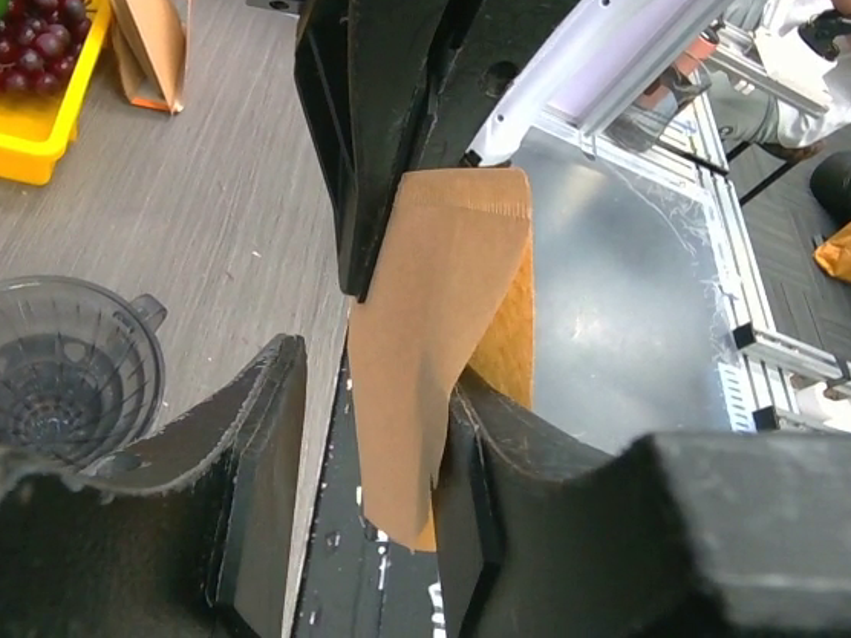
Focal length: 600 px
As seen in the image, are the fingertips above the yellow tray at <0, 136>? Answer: no
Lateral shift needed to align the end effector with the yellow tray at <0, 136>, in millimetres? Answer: 268 mm left
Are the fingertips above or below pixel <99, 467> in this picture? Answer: above
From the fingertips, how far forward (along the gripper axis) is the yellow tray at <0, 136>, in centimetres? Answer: 27.7 cm
